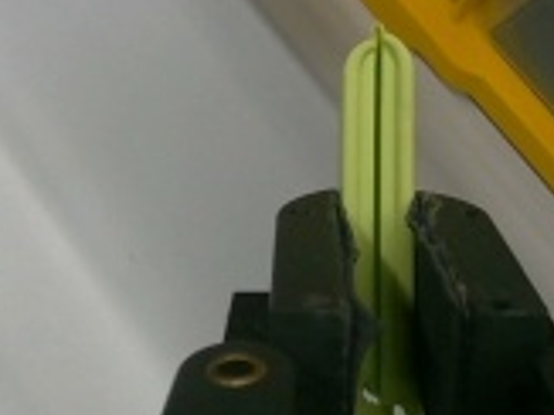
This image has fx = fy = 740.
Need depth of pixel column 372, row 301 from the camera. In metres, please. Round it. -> Approximately 0.09 metres.
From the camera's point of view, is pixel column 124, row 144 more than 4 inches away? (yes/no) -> Yes.
